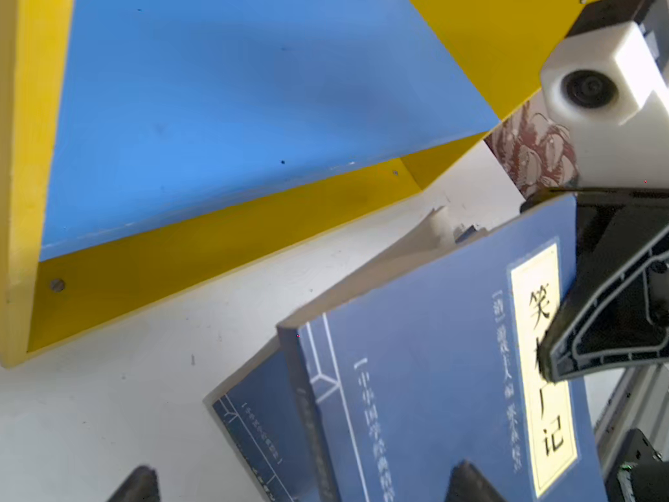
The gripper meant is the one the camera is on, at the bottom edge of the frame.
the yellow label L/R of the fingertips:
right
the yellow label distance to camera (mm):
164
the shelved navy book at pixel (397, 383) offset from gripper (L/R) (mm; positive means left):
-29
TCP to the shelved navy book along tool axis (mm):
34
